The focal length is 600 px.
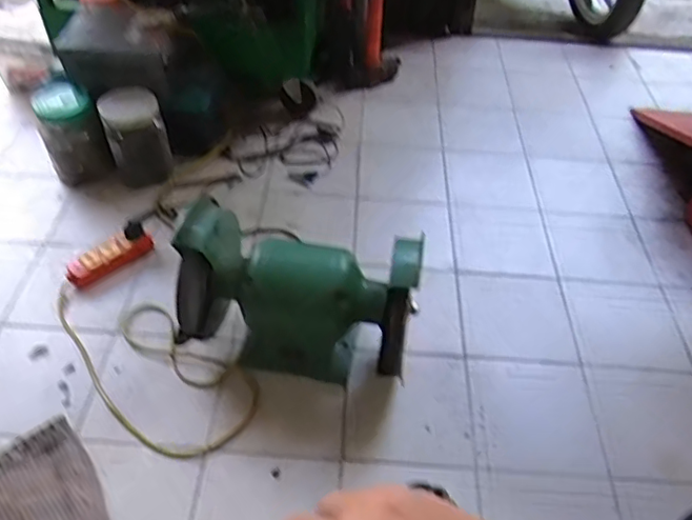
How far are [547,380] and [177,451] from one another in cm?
59.5

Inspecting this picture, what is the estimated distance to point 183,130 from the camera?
1283mm

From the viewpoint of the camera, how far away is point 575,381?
1.000 meters

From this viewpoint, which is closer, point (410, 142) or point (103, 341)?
point (103, 341)

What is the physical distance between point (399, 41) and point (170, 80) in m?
0.944

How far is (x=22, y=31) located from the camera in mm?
1451

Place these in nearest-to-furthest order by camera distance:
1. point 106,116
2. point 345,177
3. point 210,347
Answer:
point 210,347, point 106,116, point 345,177

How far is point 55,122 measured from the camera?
120.1 cm

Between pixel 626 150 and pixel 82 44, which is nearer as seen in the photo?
pixel 82 44

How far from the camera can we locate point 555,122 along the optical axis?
1.528 m

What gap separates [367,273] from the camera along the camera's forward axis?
1.130 meters

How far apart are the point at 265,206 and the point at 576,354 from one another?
664 millimetres

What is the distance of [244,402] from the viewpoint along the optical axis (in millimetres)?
938

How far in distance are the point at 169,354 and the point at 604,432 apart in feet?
2.296

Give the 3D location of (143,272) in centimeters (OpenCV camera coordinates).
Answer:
(-38.0, 2.3, 113.4)

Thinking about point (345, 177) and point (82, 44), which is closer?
point (82, 44)

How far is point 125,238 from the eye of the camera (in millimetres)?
1127

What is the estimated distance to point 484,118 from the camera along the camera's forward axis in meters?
1.520

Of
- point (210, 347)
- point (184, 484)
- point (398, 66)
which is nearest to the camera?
point (184, 484)

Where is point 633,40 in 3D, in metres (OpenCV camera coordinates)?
(0.913, -0.696, 1.916)

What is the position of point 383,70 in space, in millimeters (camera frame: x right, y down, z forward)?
(98, -499, 1588)

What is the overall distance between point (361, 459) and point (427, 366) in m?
0.196

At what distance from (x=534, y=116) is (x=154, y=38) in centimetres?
92.9
